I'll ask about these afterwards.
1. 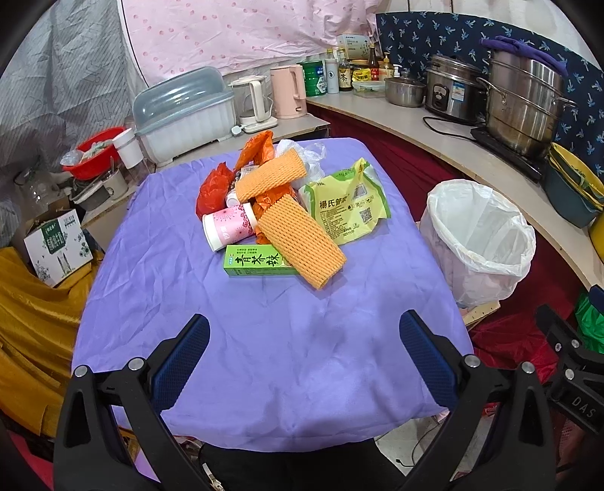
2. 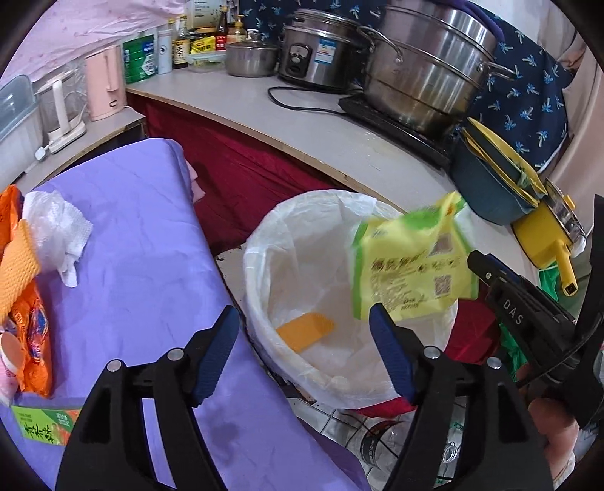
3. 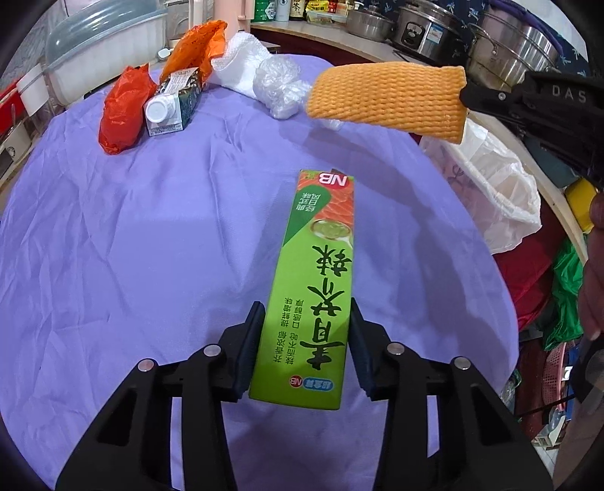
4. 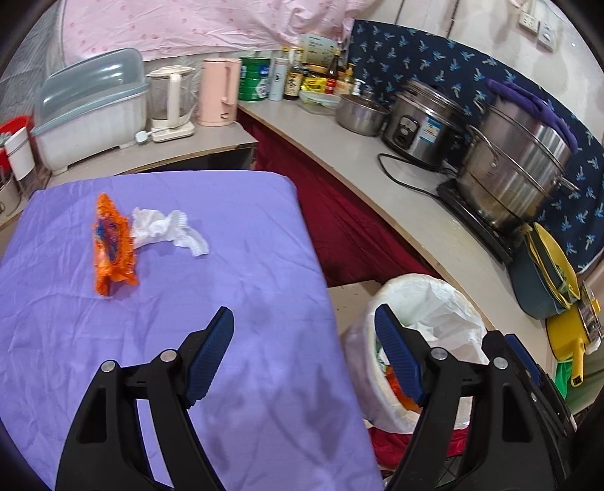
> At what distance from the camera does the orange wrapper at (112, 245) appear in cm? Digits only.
22.9
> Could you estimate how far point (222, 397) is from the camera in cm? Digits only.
20.1
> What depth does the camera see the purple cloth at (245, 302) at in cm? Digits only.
28.6
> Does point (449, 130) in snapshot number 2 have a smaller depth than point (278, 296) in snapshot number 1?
No
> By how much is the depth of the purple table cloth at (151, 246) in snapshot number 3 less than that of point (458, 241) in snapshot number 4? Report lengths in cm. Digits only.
28.8
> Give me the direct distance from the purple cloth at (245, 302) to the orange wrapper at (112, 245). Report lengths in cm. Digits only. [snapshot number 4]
19.9
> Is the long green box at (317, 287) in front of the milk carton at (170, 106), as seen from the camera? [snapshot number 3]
Yes
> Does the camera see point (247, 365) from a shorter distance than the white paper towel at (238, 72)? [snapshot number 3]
Yes
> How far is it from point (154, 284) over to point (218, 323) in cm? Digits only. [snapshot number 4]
23.3
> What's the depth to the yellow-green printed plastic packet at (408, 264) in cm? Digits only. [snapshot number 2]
19.8
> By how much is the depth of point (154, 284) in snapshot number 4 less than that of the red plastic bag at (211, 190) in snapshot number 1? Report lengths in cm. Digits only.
12.4
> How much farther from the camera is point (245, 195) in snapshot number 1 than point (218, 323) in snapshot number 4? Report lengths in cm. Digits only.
30.0
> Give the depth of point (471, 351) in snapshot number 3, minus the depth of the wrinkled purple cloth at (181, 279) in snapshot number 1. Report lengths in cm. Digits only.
-19.6
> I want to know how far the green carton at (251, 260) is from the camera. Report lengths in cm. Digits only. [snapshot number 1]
32.3
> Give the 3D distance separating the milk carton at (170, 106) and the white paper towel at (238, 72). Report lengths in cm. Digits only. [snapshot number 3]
13.5
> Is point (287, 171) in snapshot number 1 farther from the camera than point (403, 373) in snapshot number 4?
Yes
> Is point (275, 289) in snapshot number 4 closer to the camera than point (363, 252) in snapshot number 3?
No
